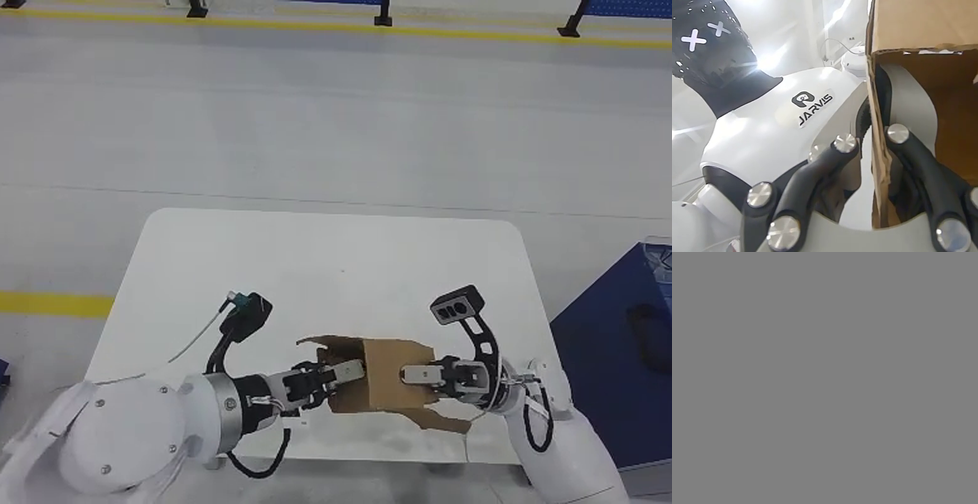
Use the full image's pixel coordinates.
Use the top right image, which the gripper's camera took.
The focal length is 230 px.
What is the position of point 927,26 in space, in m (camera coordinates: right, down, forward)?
(0.043, -0.041, 0.084)

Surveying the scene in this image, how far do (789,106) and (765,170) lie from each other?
0.100 meters

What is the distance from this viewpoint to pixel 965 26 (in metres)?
0.079

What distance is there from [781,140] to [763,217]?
0.933ft

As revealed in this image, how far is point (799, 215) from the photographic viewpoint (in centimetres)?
7.2

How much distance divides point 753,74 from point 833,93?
0.194m

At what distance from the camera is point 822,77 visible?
43.6cm

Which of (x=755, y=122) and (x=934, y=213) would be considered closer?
(x=934, y=213)

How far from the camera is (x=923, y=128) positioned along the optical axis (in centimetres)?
9.0

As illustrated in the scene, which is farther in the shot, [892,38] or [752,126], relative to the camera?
[752,126]

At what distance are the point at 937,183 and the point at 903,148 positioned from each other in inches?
0.64

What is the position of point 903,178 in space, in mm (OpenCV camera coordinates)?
(29, 19, 83)

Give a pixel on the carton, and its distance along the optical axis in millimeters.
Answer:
(964,19), 83 millimeters

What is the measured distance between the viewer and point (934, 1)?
0.097 meters

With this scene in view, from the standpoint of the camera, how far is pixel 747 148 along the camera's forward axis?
0.367m

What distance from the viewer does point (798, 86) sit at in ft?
1.373

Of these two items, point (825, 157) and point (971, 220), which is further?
point (825, 157)

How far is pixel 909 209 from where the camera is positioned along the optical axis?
0.264 feet
